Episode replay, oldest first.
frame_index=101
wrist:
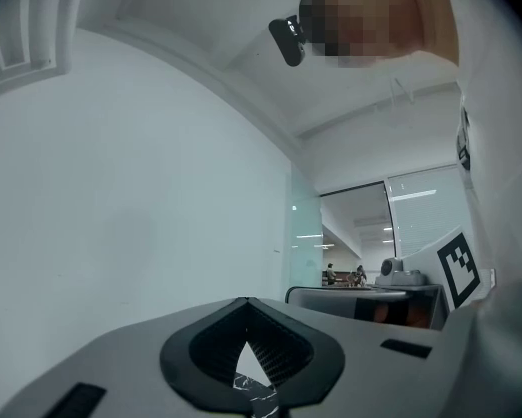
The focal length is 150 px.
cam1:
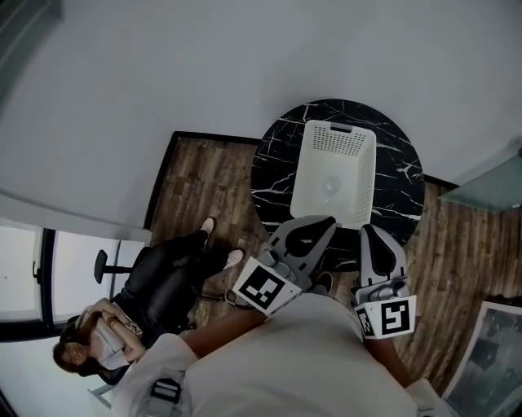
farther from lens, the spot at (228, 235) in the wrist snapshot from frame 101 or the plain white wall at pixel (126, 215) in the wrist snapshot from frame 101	The spot at (228, 235) in the wrist snapshot from frame 101
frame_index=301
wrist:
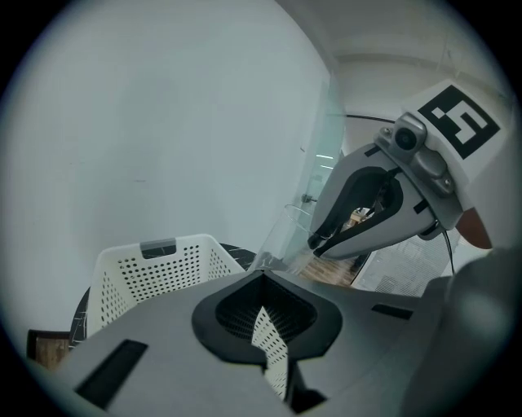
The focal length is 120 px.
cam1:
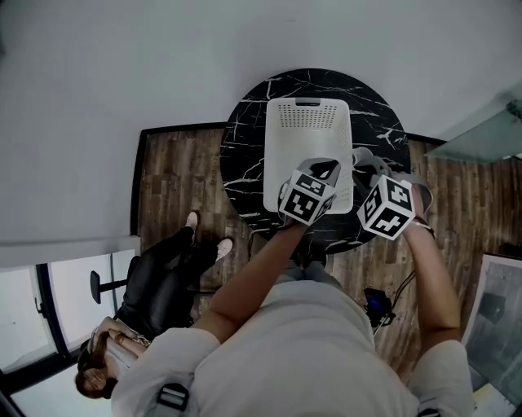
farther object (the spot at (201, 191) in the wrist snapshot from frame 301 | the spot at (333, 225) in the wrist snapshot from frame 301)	The spot at (201, 191) in the wrist snapshot from frame 301
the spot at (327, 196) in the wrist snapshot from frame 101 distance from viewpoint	2.22 meters
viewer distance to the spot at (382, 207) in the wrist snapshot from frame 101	2.17 meters
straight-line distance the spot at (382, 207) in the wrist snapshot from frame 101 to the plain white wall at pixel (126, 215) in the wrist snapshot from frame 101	3.08 meters
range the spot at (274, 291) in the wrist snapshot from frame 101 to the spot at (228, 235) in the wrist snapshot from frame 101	0.64 meters
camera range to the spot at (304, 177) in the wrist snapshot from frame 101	1.99 meters
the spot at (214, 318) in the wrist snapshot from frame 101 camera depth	0.07 meters
